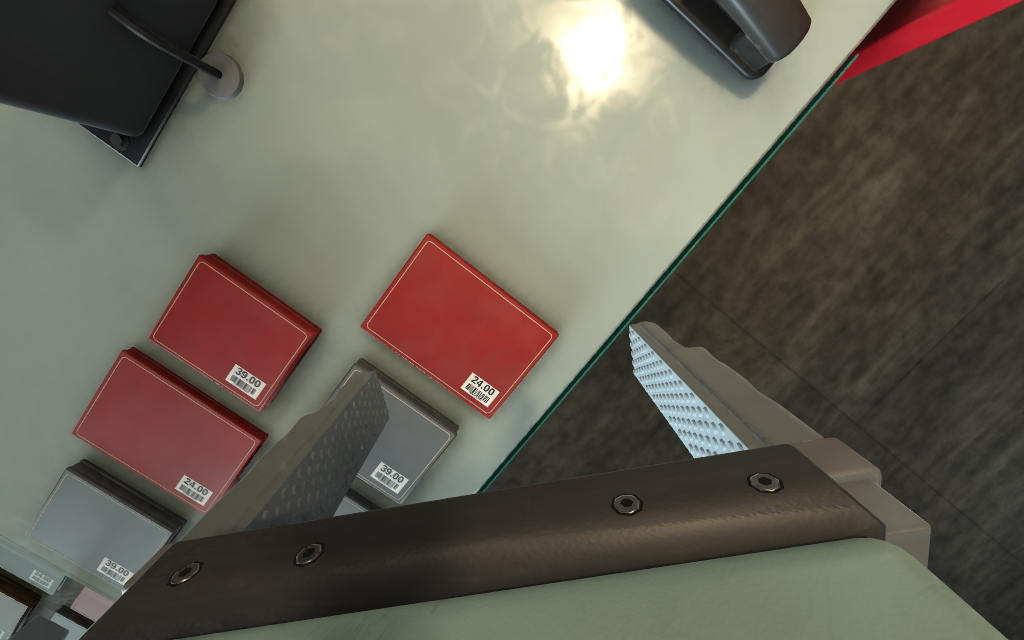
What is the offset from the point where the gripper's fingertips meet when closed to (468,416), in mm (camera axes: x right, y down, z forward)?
(-38, 66, 204)

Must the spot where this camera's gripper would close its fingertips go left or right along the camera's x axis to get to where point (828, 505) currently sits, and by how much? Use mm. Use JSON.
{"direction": "right", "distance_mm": 46}

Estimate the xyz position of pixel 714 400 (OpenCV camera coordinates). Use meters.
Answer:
(0.052, 0.021, 0.108)

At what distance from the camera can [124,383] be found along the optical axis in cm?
36.7

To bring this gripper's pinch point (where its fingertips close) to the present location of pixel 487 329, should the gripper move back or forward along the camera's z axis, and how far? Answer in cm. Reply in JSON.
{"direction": "forward", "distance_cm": 17.5}

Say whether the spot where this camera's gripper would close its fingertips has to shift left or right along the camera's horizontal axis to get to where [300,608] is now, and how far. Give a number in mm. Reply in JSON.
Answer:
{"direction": "left", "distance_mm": 26}

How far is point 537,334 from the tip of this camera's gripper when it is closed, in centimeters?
17.8

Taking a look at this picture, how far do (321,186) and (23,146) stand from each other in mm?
239

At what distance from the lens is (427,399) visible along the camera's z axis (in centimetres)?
38.5

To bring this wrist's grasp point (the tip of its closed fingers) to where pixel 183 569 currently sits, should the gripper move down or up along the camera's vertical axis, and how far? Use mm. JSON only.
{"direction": "down", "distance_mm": 17}

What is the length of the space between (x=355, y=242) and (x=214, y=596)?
324mm

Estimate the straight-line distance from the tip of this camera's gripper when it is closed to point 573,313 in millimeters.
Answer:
195

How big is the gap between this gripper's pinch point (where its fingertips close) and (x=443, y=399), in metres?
0.215

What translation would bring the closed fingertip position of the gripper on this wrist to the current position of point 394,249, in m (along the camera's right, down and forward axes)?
(-0.097, -0.083, 0.172)

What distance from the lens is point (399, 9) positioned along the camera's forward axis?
12.56 inches

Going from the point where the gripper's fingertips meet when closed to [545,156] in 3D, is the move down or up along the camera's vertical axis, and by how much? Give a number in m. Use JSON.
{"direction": "up", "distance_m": 0.157}

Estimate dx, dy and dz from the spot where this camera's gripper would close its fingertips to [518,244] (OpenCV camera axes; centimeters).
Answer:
(0.8, -8.7, 17.2)

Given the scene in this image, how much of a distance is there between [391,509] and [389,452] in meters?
0.327

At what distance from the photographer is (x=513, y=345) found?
36.2 centimetres

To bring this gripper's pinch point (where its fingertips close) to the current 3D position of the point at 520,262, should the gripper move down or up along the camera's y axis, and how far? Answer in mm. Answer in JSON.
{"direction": "up", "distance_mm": 73}
